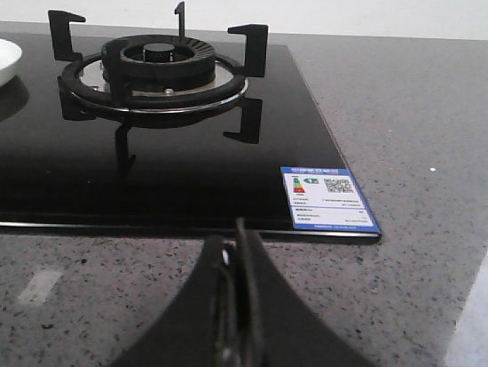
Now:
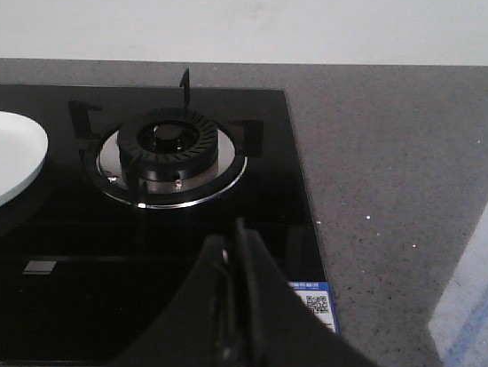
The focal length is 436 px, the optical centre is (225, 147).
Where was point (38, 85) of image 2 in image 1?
[21, 34]
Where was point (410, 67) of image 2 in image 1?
[418, 39]
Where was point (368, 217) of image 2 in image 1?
[390, 130]
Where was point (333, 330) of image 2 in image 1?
[361, 207]
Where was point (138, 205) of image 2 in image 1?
[121, 109]
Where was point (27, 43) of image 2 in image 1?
[14, 4]
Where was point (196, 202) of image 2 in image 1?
[189, 109]
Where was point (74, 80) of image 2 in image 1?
hidden
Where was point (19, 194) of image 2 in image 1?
out of view
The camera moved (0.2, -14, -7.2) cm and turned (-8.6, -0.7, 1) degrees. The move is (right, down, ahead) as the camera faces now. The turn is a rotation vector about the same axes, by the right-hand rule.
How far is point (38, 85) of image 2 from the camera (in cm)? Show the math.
Same point in image 1: (21, 34)
Lens distortion: small
With the camera's turn undone = (21, 34) rotated by (8.6, 0.7, -1) degrees = (15, -35)
Disparity in y = -35 - 85 = -120 px
Pixels from centre = -35 - 147 = -182 px
Depth = (focal length × move down - pixels from centre × move ahead) / disparity = (436 × (-14) - (-182) × (-7.2)) / (-120) = (-6104 - 1310.4) / (-120) = -7414.4 / (-120) = 61.8 cm
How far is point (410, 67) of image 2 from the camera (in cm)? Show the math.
Same point in image 1: (418, 39)
Lens distortion: small
With the camera's turn undone = (418, 39) rotated by (8.6, 0.7, -1) degrees = (432, -38)
Disparity in y = -38 - 67 = -105 px
Pixels from centre = -38 - 147 = -185 px
Depth = (focal length × move down - pixels from centre × move ahead) / disparity = (436 × (-14) - (-185) × (-7.2)) / (-105) = (-6104 - 1332) / (-105) = -7436 / (-105) = 70.8 cm
